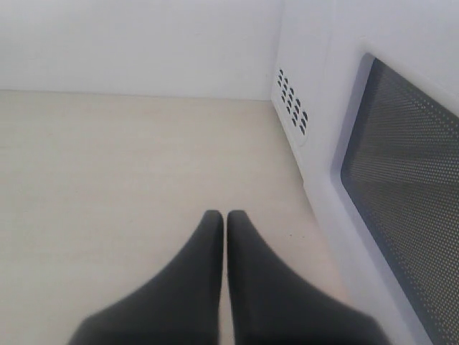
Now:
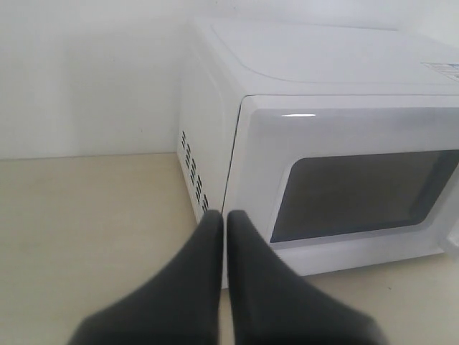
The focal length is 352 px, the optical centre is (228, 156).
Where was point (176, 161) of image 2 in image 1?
[271, 107]
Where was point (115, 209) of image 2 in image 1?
[213, 135]
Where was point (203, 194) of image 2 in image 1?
[301, 112]
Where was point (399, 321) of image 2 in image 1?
out of view
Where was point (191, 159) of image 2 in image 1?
[289, 87]
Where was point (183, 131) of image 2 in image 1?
[280, 69]
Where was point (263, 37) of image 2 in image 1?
out of view
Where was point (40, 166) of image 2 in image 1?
[149, 101]
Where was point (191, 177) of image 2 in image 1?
[287, 106]
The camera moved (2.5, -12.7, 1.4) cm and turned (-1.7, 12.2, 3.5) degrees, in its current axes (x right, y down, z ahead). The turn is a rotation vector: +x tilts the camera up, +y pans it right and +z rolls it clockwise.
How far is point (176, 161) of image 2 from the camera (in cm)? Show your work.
In image 1: (271, 107)
Lens distortion: small
Without the rotation = (271, 107) rotated by (1.7, -12.2, -3.5) degrees = (192, 96)
Shift in y = 96 - 161 = -65 px
Pixels from centre = 96 - 156 = -60 px
Depth = (focal length * move down - pixels from centre * move ahead) / shift = (352 * (-12.7) - (-60) * 1.4) / (-65) = (-4470.4 - (-84)) / (-65) = -4386.4 / (-65) = 67.5 cm
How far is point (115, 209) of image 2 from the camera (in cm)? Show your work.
In image 1: (213, 135)
Lens distortion: small
Without the rotation = (213, 135) rotated by (1.7, -12.2, -3.5) degrees = (134, 127)
Shift in y = 127 - 209 = -82 px
Pixels from centre = 127 - 156 = -29 px
Depth = (focal length * move down - pixels from centre * move ahead) / shift = (352 * (-12.7) - (-29) * 1.4) / (-82) = (-4470.4 - (-40.6)) / (-82) = -4429.8 / (-82) = 54.0 cm
